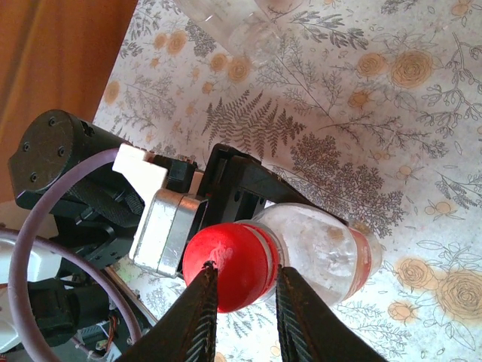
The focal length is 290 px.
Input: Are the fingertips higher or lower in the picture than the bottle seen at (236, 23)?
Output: lower
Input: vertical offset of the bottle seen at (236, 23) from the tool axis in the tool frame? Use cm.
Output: 8.5 centimeters up
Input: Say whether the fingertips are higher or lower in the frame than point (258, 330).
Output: higher
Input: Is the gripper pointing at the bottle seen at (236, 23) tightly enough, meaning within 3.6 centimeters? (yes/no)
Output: no
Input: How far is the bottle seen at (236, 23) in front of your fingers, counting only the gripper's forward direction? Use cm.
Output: 30.7 centimeters
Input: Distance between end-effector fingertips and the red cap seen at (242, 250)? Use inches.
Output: 0.5 inches
